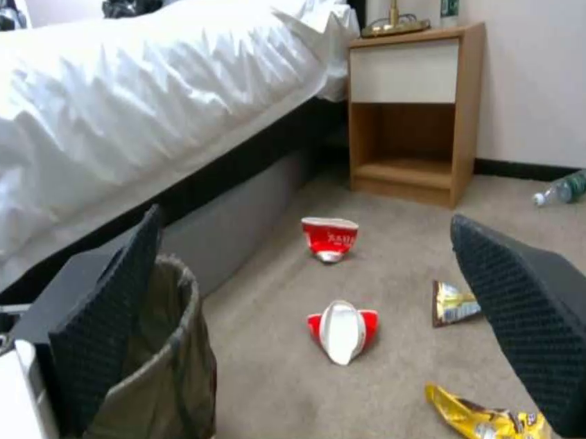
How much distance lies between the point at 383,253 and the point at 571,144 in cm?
74.5

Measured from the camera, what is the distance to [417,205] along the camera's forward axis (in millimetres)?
1203

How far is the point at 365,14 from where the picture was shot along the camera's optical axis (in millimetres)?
1412

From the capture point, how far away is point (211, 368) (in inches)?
17.85

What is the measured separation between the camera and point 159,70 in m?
0.71

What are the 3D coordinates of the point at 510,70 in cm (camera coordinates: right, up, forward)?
(75.6, 38.9, 120.2)

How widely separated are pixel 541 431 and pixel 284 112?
0.80 m

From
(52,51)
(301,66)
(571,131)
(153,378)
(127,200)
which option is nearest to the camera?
(153,378)

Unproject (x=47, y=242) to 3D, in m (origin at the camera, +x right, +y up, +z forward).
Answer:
(-0.435, -0.031, 0.583)

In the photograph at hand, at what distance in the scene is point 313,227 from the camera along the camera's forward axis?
98.6 centimetres

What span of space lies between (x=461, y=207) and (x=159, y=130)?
97.3cm

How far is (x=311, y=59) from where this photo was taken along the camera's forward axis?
105.6 cm

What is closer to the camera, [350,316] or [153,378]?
[153,378]

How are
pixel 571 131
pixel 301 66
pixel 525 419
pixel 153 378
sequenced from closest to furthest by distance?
pixel 153 378, pixel 525 419, pixel 301 66, pixel 571 131

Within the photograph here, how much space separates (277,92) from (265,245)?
0.36 meters

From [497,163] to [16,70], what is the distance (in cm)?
144.7

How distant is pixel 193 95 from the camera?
2.526 feet

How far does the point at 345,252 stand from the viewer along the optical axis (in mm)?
978

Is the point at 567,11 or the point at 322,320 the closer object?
the point at 322,320

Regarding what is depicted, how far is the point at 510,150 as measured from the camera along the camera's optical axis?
1.27 metres

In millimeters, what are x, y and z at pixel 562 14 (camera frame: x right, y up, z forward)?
(840, 480, 1084)

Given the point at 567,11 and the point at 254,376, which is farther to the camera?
the point at 567,11

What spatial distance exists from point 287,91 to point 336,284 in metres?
0.44
